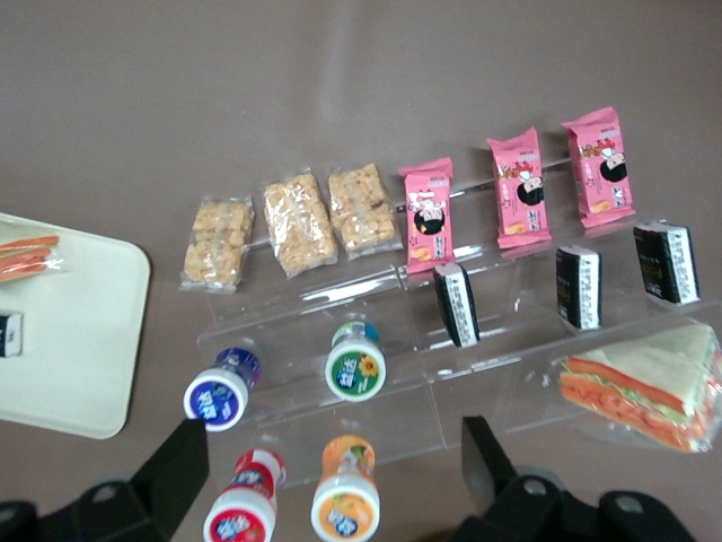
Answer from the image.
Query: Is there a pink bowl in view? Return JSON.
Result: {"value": false}
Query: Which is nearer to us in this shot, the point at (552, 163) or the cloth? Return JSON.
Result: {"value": null}
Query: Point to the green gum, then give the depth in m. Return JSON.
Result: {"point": [355, 361], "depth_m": 0.398}
